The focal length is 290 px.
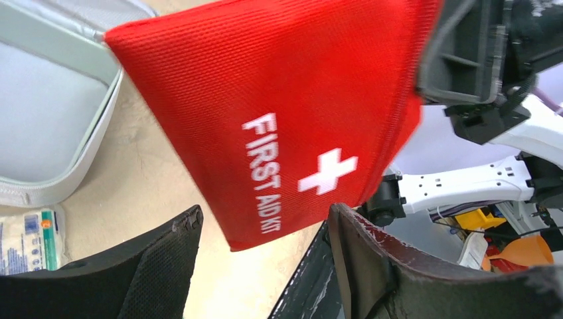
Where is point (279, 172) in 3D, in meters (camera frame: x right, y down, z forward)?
(-0.003, 0.005, 0.144)

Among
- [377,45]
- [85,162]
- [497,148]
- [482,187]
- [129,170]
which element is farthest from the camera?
[497,148]

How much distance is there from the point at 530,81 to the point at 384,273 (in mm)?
287

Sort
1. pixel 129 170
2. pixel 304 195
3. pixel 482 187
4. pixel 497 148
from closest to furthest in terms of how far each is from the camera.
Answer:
pixel 304 195, pixel 129 170, pixel 482 187, pixel 497 148

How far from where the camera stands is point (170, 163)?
46.5cm

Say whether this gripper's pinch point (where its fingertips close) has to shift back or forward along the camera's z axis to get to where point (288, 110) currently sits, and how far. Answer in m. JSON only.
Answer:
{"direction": "back", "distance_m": 0.032}

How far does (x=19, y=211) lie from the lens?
32.8 centimetres

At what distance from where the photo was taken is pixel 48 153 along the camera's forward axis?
365 mm

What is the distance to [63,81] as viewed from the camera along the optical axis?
0.41 meters

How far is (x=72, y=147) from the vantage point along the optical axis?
0.38m

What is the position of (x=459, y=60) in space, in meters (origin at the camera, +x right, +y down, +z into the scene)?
(0.107, -0.062, 0.174)

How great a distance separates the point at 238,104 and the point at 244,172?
4.0 centimetres

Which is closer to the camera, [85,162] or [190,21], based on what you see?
[190,21]

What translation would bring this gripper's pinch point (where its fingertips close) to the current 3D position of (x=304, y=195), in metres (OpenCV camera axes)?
(0.019, -0.005, 0.023)

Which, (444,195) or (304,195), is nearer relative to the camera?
(304,195)

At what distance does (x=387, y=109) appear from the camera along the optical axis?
0.461 feet

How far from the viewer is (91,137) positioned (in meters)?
0.34

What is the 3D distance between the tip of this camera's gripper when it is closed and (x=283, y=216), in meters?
0.04

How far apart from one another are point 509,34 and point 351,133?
0.659 ft

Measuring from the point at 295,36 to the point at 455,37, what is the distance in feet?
0.48

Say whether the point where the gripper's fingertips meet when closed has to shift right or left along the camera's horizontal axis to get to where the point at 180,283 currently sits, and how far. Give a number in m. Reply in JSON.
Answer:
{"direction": "left", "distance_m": 0.035}

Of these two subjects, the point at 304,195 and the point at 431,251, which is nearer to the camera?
the point at 304,195

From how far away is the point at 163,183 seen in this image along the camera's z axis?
1.456 ft

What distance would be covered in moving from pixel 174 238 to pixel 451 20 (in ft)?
0.60

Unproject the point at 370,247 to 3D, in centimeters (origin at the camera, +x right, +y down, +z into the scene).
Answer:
(2.8, 2.8, 9.5)

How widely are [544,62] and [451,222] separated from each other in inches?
29.06

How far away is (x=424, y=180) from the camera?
51.3cm
